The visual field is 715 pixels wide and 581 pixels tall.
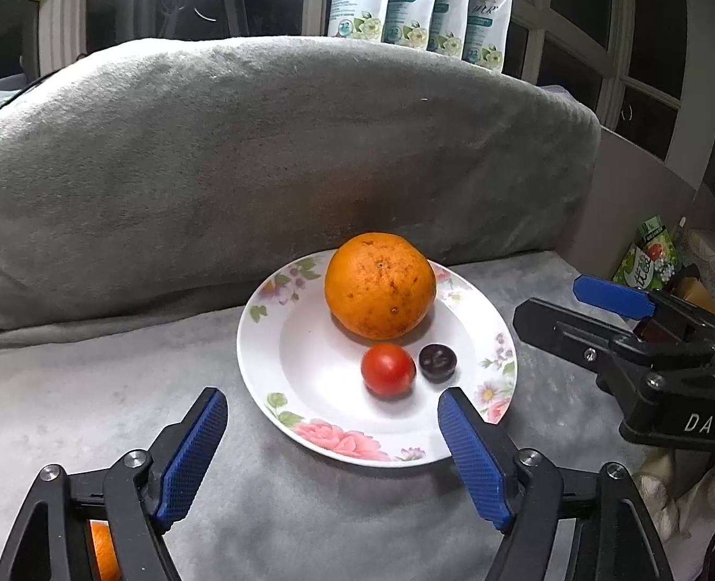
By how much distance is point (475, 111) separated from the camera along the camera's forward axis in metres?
0.221

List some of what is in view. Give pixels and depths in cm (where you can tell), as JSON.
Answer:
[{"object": "dark plum", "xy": [438, 360], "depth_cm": 20.0}, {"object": "small orange fruit", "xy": [102, 552]}, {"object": "red tomato", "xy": [388, 368], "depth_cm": 17.9}, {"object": "white floral plate", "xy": [285, 354], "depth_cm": 19.9}, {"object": "tall grey cushion", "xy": [232, 162], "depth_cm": 17.2}]

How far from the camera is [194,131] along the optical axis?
0.151 m

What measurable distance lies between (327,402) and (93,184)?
192 mm

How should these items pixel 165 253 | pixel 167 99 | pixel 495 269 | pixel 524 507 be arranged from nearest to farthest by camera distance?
1. pixel 524 507
2. pixel 167 99
3. pixel 165 253
4. pixel 495 269

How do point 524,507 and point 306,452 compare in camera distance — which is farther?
point 306,452

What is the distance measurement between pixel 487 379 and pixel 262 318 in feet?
0.489

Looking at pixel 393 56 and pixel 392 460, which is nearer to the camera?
pixel 392 460

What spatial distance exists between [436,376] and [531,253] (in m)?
0.246

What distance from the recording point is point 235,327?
8.90 inches

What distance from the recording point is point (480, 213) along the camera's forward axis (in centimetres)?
29.0

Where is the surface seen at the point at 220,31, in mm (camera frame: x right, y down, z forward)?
(-366, -742, 652)

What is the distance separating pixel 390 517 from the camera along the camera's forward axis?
14.0 cm

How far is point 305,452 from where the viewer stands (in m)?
0.165

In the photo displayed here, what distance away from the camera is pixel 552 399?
8.06 inches

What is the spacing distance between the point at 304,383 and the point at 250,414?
38 mm

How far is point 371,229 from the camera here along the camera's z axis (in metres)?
0.256

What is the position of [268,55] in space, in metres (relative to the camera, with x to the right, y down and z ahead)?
(-0.048, -0.137, 0.150)
